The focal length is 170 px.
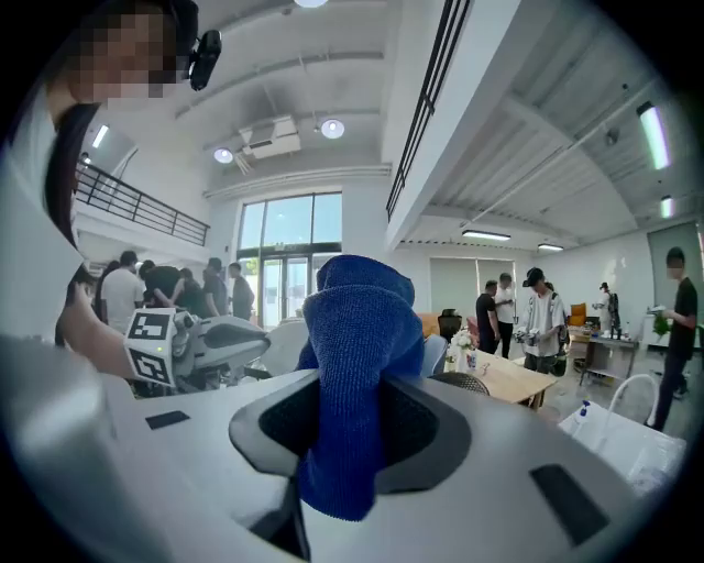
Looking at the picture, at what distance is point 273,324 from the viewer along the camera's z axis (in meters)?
4.53

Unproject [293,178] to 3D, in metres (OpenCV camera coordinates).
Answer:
(-1.744, -3.207, 4.234)

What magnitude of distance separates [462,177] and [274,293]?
497.3cm

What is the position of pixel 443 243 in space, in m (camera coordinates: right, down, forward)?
(2.563, -1.224, 4.227)

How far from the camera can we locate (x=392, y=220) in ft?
10.82

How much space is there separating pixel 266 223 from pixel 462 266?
6.14 meters

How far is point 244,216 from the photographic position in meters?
4.86

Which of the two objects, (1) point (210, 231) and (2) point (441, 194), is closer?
(2) point (441, 194)

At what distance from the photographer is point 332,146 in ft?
12.87

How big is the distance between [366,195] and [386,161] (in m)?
1.10

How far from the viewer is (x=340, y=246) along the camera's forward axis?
4609 millimetres

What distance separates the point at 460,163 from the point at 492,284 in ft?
6.40

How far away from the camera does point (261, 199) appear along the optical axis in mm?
4787

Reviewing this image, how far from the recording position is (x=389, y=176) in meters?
4.38

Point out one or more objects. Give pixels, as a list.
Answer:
- cloth [361,353]

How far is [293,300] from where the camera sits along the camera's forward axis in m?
4.59

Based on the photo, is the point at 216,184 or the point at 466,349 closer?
the point at 466,349
